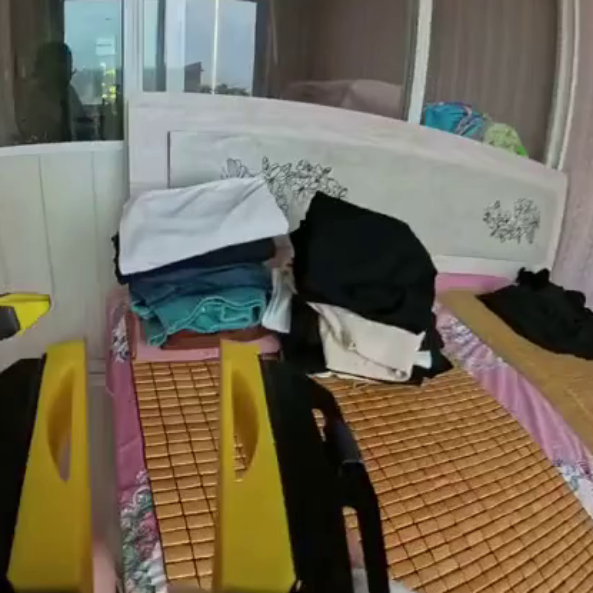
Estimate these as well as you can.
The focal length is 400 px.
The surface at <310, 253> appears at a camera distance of 75.9 cm.
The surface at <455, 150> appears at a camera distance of 124.3 cm.
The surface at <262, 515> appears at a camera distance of 6.7 cm.
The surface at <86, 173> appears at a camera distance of 100.3 cm.
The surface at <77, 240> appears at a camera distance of 107.5 cm.
